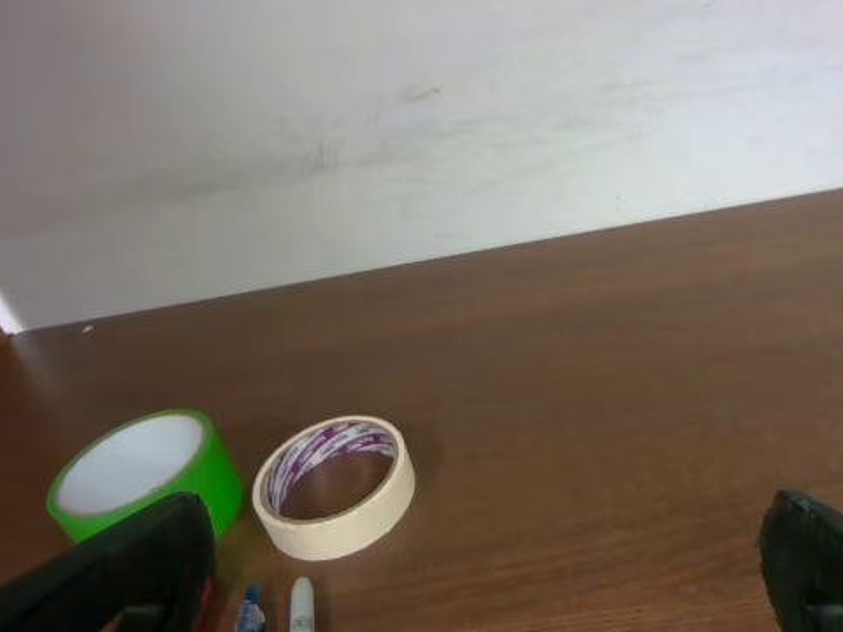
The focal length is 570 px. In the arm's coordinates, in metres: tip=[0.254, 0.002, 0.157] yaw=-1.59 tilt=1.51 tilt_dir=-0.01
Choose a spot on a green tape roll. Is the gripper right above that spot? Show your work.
Green tape roll: at (160, 457)
Going straight down, the gripper lands: below the image
Offset right in the image ≈ -0.237 m
Offset up in the image ≈ 0.202 m
Image right, in the arm's axes = (cos(yaw), sin(yaw)) = (cos(-1.59), sin(-1.59)) = (-0.019, -1.000)
Image up, in the arm's axes = (-sin(yaw), cos(yaw)) = (1.000, -0.019)
Move = offset right × image right + offset up × image up = -0.237 × (-0.019, -1.000) + 0.202 × (1.000, -0.019) = (0.207, 0.233) m
Target = tip + move = (0.254, 0.002) + (0.207, 0.233) = (0.461, 0.235) m
Length of the move = √(0.207² + 0.233²) = 0.312 m
Lined up (within 0.02 m)? 0.312 ≥ 0.02, so no
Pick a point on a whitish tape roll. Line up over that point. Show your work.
Whitish tape roll: at (324, 538)
Going straight down, the gripper lands: below the image
Offset right in the image ≈ -0.115 m
Offset up in the image ≈ 0.135 m
Image right, in the arm's axes = (cos(yaw), sin(yaw)) = (cos(-1.59), sin(-1.59)) = (-0.019, -1.000)
Image up, in the arm's axes = (-sin(yaw), cos(yaw)) = (1.000, -0.019)
Move = offset right × image right + offset up × image up = -0.115 × (-0.019, -1.000) + 0.135 × (1.000, -0.019) = (0.137, 0.112) m
Target = tip + move = (0.254, 0.002) + (0.137, 0.112) = (0.391, 0.114) m
Length of the move = √(0.137² + 0.112²) = 0.177 m
Lined up already (within 0.02 m)? 0.177 ≥ 0.02, so no
